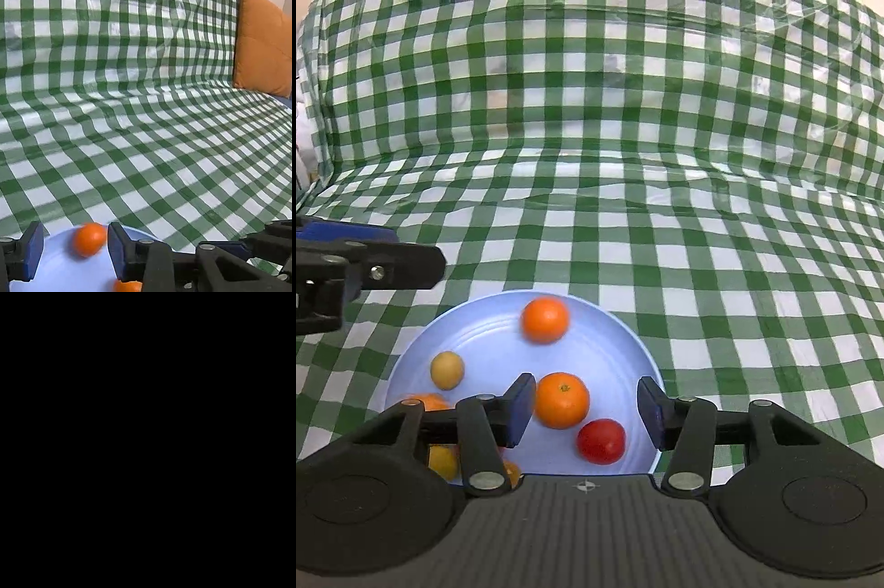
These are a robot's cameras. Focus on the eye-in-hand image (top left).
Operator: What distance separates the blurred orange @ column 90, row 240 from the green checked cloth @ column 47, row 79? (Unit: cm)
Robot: 39.8 cm.
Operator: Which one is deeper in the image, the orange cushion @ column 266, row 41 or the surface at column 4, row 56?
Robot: The orange cushion @ column 266, row 41.
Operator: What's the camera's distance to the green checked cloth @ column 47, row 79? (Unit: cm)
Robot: 55.3 cm.
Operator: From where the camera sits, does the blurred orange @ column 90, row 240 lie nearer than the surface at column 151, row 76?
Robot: Yes.
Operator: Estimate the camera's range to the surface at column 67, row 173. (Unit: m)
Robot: 0.393 m.
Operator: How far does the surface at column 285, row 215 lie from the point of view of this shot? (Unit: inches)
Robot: 18.1 in.
